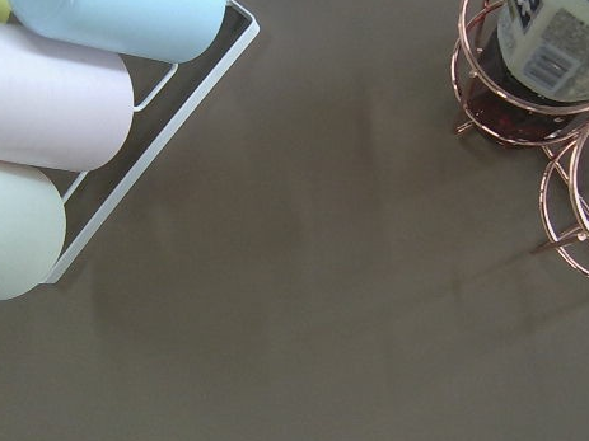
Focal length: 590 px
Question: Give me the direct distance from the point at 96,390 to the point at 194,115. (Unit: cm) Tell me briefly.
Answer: That's roughly 19.3 cm.

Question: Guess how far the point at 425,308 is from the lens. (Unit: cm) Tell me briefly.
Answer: Roughly 36.5 cm.

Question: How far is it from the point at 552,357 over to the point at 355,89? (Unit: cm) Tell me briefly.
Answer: Somewhere around 20.9 cm.

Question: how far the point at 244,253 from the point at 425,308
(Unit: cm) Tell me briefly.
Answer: I'd say 12.1 cm.

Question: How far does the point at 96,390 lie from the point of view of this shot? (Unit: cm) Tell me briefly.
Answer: It's roughly 39.6 cm from the lens.

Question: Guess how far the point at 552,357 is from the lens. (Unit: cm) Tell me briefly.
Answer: The point at 552,357 sits about 34.8 cm away.

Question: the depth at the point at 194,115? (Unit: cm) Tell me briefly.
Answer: The camera is 40.8 cm from the point at 194,115.

